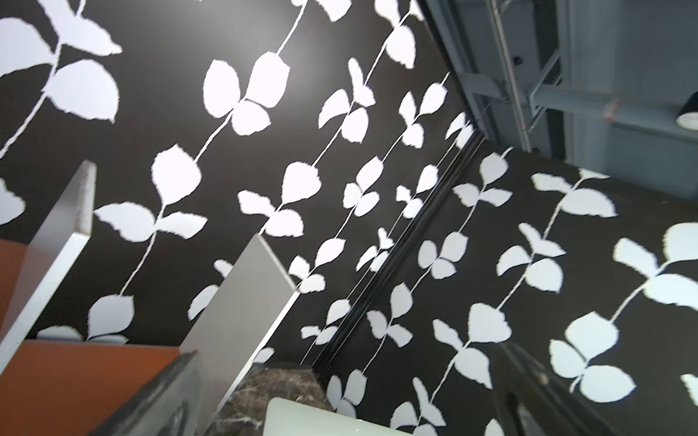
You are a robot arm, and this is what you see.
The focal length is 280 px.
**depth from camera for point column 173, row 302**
606 mm

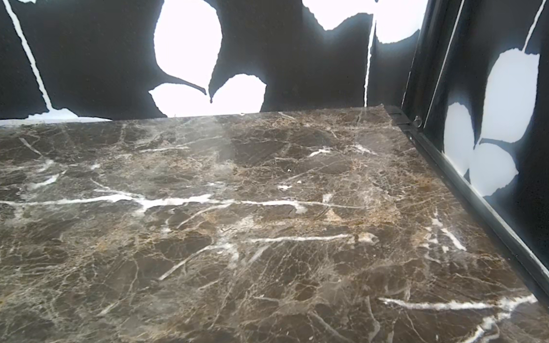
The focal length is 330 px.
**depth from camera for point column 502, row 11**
345 mm

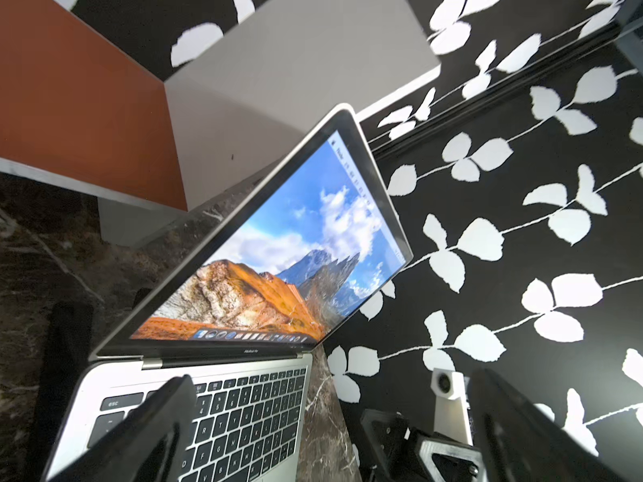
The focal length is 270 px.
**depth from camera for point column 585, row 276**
599 mm

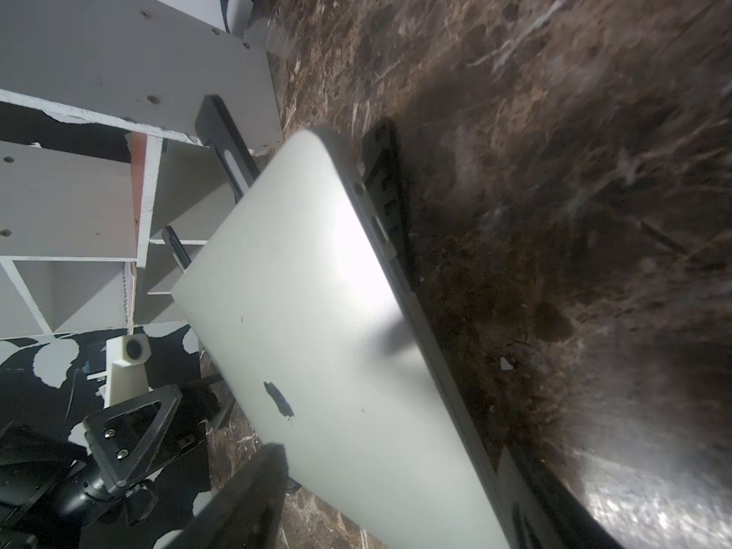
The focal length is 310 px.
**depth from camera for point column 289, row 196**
104 mm

